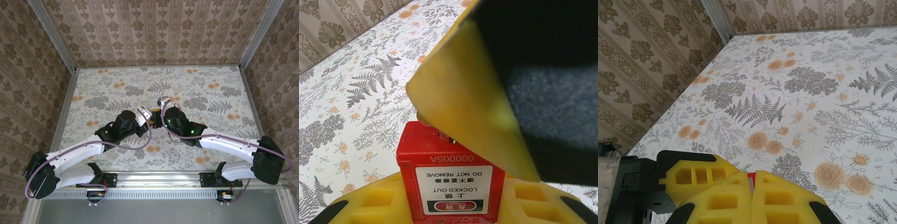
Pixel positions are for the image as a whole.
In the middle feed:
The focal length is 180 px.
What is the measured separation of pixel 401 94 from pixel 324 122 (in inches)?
6.24

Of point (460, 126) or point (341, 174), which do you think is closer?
point (460, 126)

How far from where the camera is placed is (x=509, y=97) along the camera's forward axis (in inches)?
1.14

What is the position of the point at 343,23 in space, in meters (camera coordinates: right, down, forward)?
(-0.292, -0.242, 0.491)

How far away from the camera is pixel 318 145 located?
0.323 meters

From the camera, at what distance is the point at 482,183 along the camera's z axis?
6.6 cm

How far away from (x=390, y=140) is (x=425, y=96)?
0.282m

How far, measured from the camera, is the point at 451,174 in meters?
0.064

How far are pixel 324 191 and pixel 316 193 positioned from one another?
0.012 metres

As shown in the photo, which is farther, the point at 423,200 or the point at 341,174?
the point at 341,174

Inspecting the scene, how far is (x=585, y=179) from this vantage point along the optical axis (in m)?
0.034

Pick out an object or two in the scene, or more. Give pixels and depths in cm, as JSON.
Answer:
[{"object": "red padlock", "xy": [450, 177], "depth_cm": 6.5}]

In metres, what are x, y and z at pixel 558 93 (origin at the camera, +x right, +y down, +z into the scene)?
(0.016, -0.003, 0.026)

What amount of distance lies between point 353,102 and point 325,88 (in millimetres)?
99

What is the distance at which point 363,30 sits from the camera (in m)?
0.538

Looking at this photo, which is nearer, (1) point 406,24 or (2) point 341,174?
(2) point 341,174

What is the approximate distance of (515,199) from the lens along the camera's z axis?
6.2 cm

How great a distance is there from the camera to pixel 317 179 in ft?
0.943
